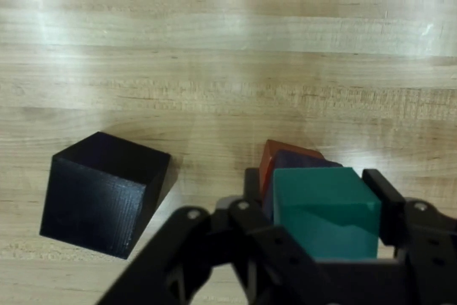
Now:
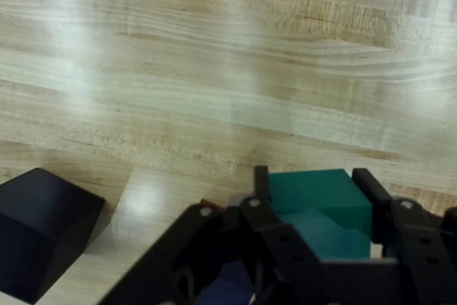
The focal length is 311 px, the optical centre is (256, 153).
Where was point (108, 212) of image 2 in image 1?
[175, 167]
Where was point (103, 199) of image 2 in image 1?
[168, 155]
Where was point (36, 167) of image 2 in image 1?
[96, 131]
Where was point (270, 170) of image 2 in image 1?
[335, 97]
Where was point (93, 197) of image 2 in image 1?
[158, 154]
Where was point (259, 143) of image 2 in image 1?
[321, 69]
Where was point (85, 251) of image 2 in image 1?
[156, 211]
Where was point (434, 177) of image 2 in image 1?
out of view
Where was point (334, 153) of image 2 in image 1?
[400, 68]
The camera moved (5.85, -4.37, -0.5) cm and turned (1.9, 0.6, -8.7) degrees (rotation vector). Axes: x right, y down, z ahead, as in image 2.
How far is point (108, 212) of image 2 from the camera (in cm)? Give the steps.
Same point in image 1: (175, 167)
Lens distortion: small
Corrected for the turn = (175, 167) rotated by (-1.9, -0.6, 8.7) degrees = (169, 165)
Parallax in x = 169 - 108 = 61 px
Pixels from centre = 169 - 256 = -87 px
Depth = (focal length * move right - pixels from centre * move ahead) / parallax = (311 * 5.85 - (-87) * (-0.5)) / 61 = (1819.35 - 43.5) / 61 = 1775.85 / 61 = 29.1 cm
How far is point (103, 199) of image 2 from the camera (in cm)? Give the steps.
Same point in image 1: (168, 155)
Lens distortion: small
Corrected for the turn = (168, 155) rotated by (-1.9, -0.6, 8.7) degrees = (164, 152)
Parallax in x = 164 - 103 = 61 px
Pixels from centre = 164 - 256 = -92 px
Depth = (focal length * move right - pixels from centre * move ahead) / parallax = (311 * 5.85 - (-92) * (-0.5)) / 61 = (1819.35 - 46) / 61 = 1773.35 / 61 = 29.1 cm
